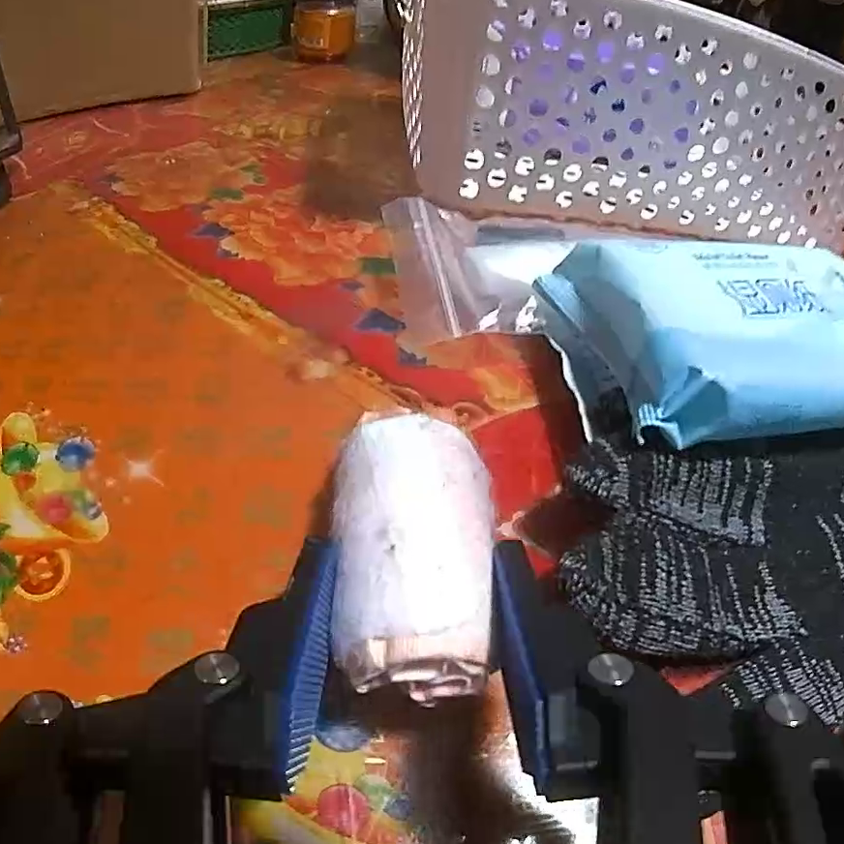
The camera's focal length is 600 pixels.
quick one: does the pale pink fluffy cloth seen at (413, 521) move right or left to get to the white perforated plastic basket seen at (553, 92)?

right

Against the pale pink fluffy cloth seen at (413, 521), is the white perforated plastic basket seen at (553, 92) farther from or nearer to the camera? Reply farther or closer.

farther

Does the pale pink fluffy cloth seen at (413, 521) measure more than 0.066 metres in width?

no

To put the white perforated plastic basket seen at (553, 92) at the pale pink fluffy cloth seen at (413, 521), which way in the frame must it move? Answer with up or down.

down

